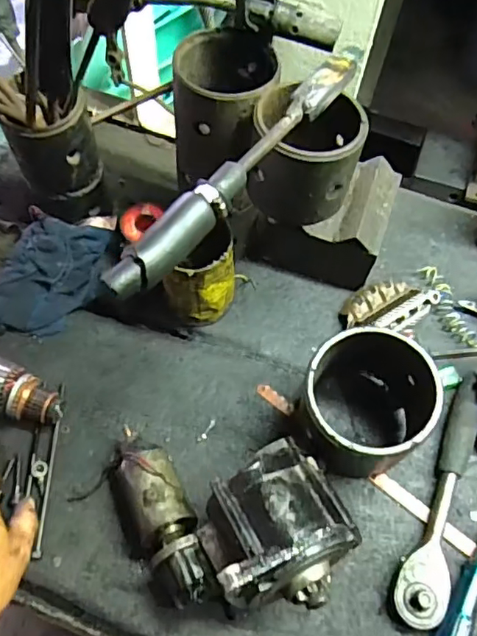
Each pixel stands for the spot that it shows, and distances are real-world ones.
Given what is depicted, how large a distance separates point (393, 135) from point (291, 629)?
842mm

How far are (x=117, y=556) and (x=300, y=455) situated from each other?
0.632ft

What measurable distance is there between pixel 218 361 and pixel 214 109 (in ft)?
0.827

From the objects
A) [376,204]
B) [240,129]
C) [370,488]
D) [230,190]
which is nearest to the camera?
[230,190]

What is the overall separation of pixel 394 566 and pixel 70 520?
11.71 inches

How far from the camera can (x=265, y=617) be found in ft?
1.562

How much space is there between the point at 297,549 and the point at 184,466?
178 mm

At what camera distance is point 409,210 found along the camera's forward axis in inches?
26.55

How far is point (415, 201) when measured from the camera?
674 millimetres

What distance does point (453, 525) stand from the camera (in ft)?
1.701

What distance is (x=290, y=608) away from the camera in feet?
1.580

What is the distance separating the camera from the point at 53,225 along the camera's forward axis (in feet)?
1.962

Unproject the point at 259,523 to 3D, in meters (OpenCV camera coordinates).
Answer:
(0.016, 0.156, 0.422)

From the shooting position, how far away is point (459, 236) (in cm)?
67.4

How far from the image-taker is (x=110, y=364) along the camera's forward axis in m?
0.586

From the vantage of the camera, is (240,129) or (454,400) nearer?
(240,129)

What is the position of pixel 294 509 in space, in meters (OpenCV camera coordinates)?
(0.042, 0.146, 0.422)

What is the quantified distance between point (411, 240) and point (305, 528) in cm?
38.9

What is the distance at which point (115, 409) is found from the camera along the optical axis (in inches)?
22.26

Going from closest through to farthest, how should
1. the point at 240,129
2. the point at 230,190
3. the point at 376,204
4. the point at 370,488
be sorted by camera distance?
the point at 230,190
the point at 240,129
the point at 370,488
the point at 376,204

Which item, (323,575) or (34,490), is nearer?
(323,575)

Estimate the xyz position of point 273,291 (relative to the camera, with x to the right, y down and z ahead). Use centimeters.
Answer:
(3.9, -3.0, 62.6)

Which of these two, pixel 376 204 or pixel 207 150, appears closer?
pixel 207 150
